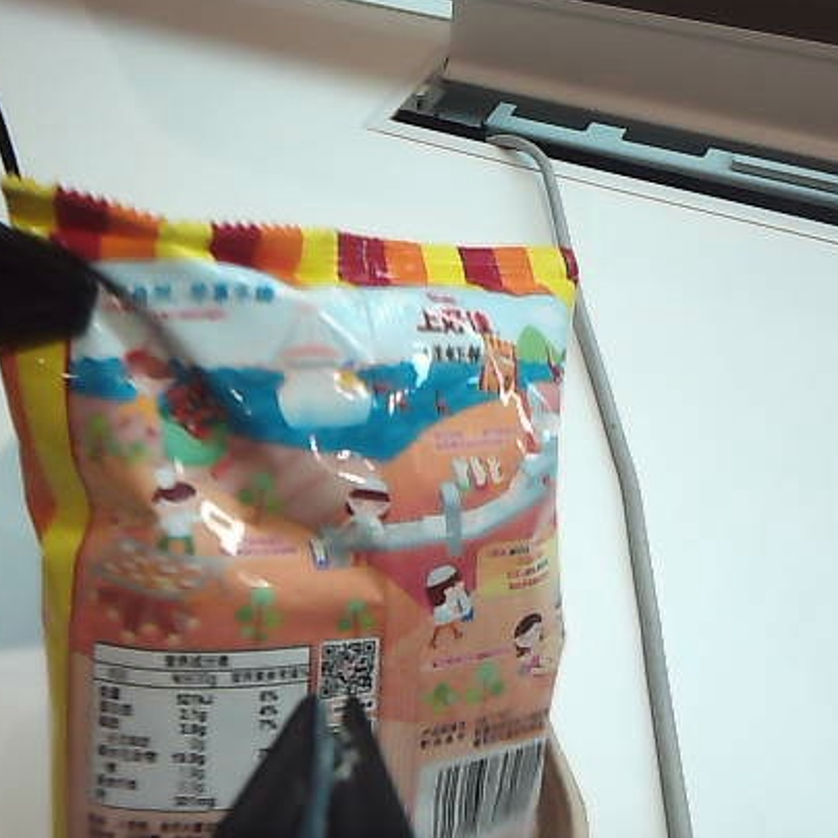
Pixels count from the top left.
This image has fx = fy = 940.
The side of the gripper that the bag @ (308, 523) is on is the left.
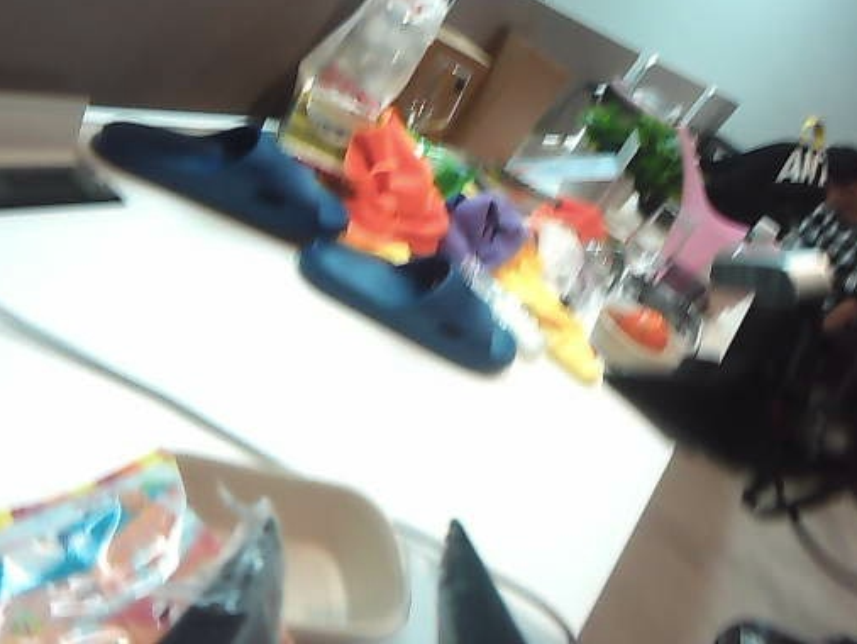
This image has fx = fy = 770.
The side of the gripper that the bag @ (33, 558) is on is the left.
